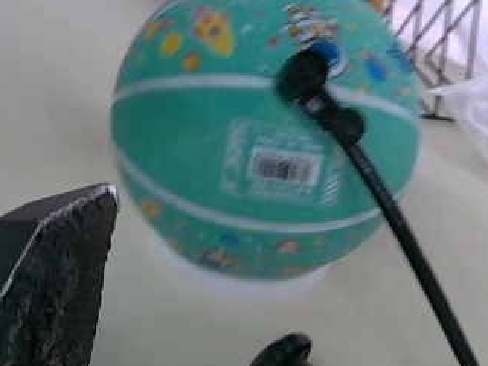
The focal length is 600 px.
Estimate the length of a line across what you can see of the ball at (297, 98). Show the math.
Physical span ≈ 16.1 cm
Edges: (137, 206), (392, 36)
Span in pixels = √((392 - 137)² + (206 - 36)²) = 306 px
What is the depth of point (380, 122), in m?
0.296
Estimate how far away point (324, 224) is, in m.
0.303
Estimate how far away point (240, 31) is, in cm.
28.1
